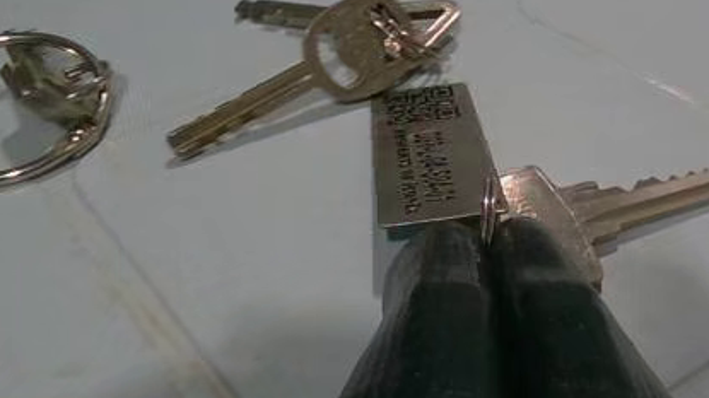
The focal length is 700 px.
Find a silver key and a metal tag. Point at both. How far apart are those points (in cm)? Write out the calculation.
Silver key: pixel (369, 29), depth ~ 14.5 cm
Metal tag: pixel (431, 152), depth ~ 15.3 cm
Gap in the image plane ~ 2.8 cm
Depth gap = 15.3 - 14.5 = 0.8 cm
Distance = sqrt(gap in the image plane**2 + depth gap**2) = sqrt(2.8**2 + 0.8**2) = 2.9 cm
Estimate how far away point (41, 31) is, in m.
0.161
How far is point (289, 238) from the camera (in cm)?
11.9
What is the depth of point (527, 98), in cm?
13.7
